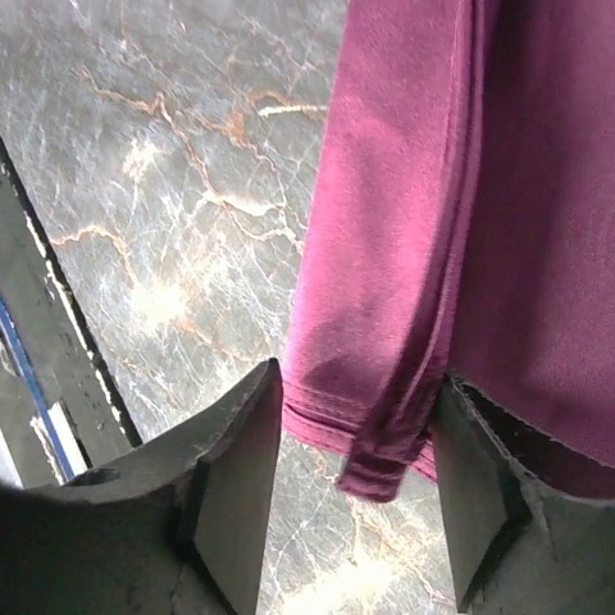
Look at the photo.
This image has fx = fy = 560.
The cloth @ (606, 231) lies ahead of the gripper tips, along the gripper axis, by 1.5 centimeters.
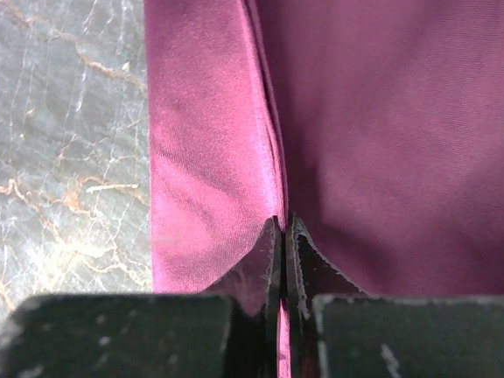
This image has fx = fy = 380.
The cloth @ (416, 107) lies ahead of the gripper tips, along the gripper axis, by 2.2 centimeters.
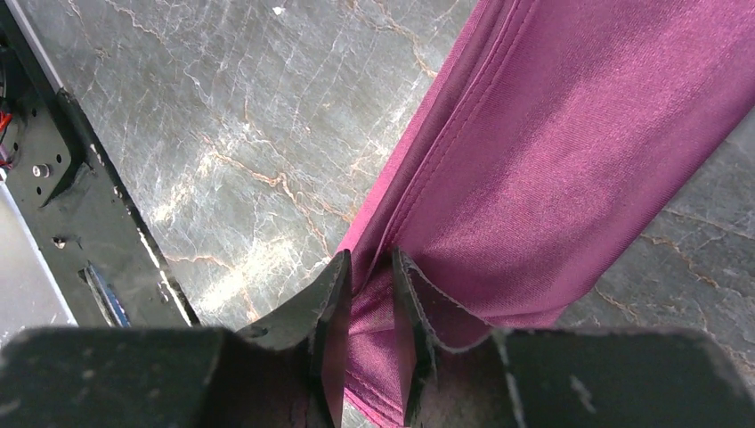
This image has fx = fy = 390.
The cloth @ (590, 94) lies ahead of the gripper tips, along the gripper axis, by 2.8 centimeters.
